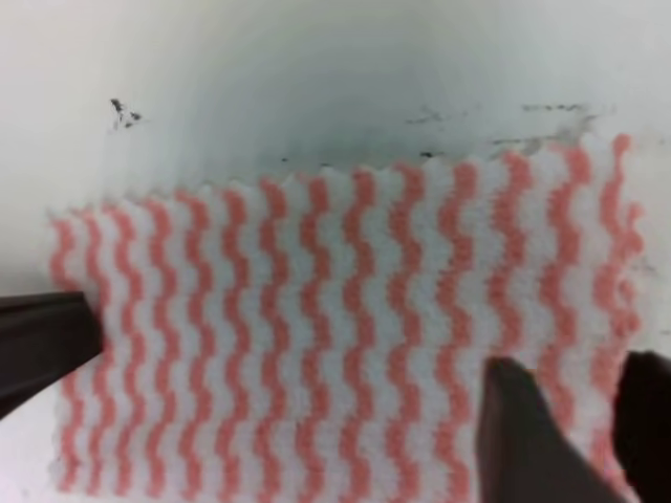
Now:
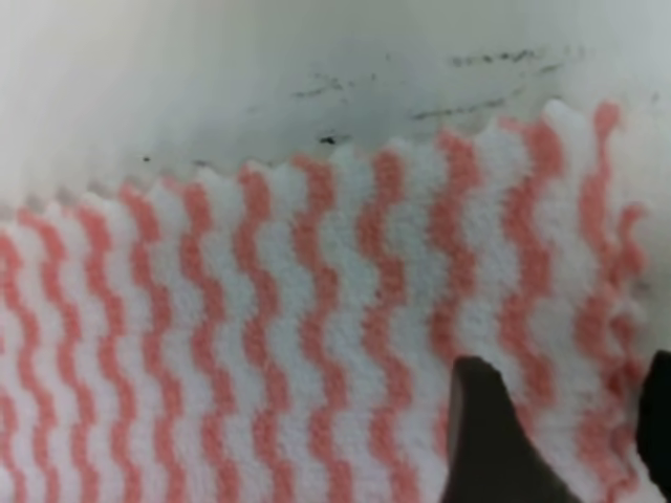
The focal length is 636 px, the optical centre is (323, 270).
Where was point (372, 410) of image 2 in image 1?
[439, 346]
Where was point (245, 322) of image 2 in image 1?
[346, 280]
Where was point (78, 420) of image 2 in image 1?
[199, 353]
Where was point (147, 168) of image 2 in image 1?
[284, 165]
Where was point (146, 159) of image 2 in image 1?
[284, 160]
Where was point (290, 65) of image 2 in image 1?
[401, 100]
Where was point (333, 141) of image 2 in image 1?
[430, 155]
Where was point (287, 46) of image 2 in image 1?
[400, 88]
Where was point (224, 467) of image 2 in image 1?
[318, 389]
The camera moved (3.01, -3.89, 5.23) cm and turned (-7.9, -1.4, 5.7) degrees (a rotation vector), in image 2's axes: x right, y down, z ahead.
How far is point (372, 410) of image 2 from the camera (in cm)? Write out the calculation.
Match in image 1: (439, 346)
Lens distortion: small
With the camera's turn undone = (439, 346) rotated by (7.9, 1.4, -5.7) degrees = (457, 246)
Shift in y = 246 - 410 = -164 px
Pixels from centre = 246 - 270 = -24 px
Depth = (focal length · move down - pixels from centre · move ahead) / shift = (636 · (-3.89) - (-24) · 5.23) / (-164) = (-2474.04 - (-125.52)) / (-164) = -2348.52 / (-164) = 14.3 cm
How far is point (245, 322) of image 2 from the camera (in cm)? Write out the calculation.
Match in image 1: (346, 280)
Lens distortion: small
With the camera's turn undone = (346, 280) rotated by (7.9, 1.4, -5.7) degrees = (358, 189)
Shift in y = 189 - 322 = -133 px
Pixels from centre = 189 - 270 = -81 px
Depth = (focal length · move down - pixels from centre · move ahead) / shift = (636 · (-3.89) - (-81) · 5.23) / (-133) = (-2474.04 - (-423.63)) / (-133) = -2050.41 / (-133) = 15.4 cm
